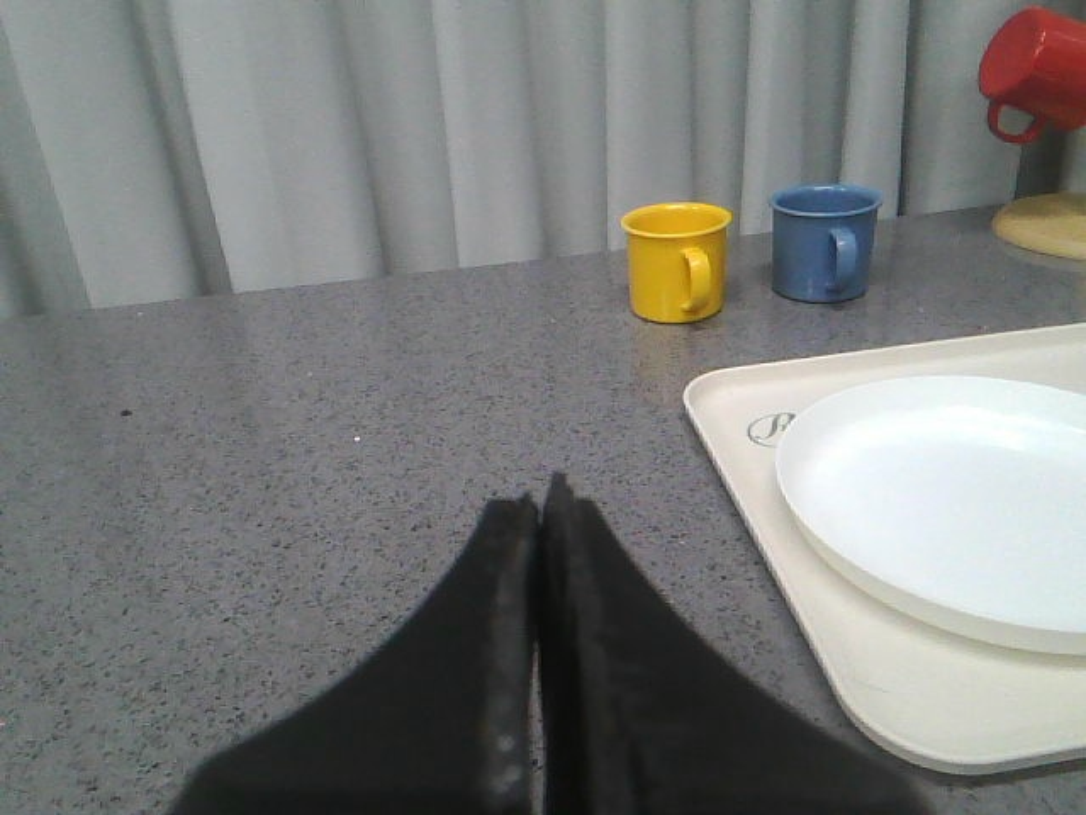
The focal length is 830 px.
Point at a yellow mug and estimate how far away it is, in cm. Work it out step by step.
Location: (676, 245)
Opposite edges: (628, 262), (725, 262)
Size in the image = 725 − 628 = 97 px
True size ≈ 6.6 cm
Depth = focal length × true size / size in the image = 830 × 6.6 / 97 = 56.5 cm
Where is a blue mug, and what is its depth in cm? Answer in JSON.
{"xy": [823, 221], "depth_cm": 56.3}
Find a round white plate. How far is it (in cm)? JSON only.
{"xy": [937, 488], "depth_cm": 38.6}
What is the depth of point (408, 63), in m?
0.669
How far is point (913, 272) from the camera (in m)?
0.636
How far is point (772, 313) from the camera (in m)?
0.589
